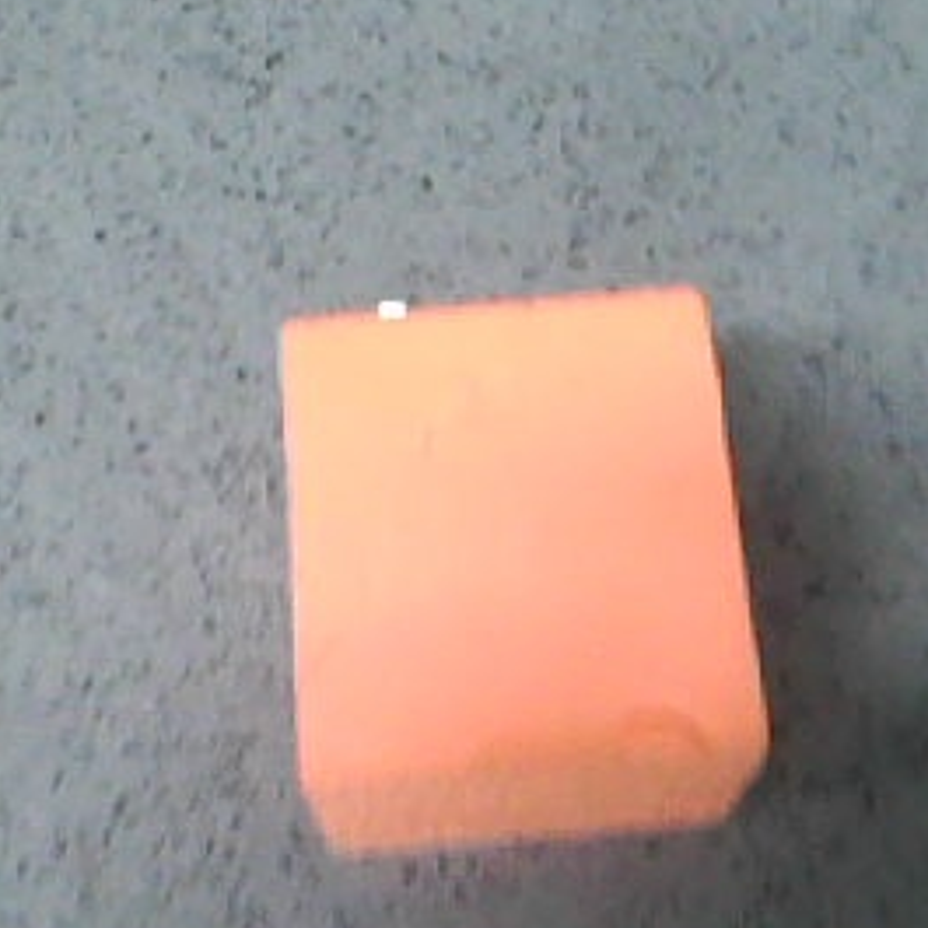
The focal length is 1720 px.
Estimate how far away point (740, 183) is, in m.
0.31
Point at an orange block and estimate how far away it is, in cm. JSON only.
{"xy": [520, 579], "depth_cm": 22.2}
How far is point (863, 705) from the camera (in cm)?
27.5
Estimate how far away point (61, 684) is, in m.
0.28
